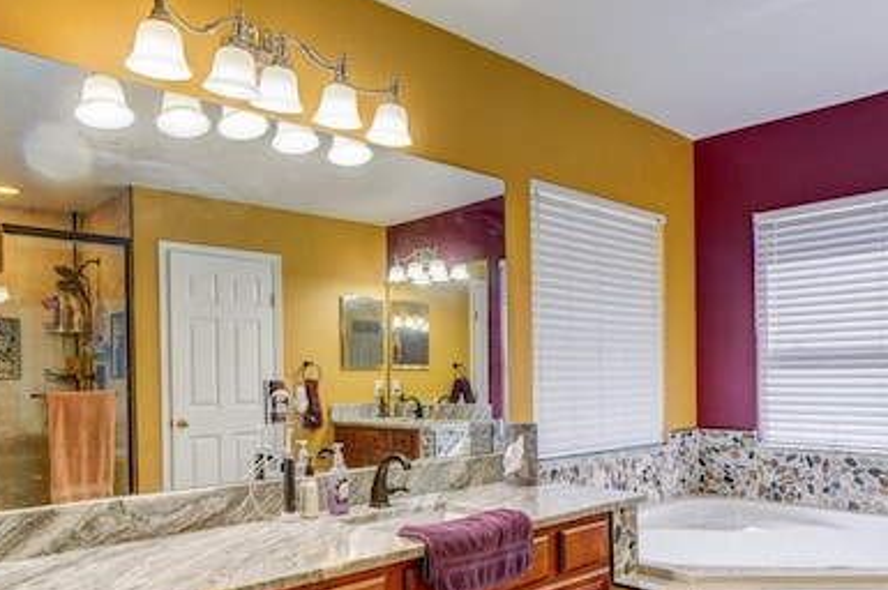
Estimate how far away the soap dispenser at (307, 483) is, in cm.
224.0
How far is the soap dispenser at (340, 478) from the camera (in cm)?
232.0
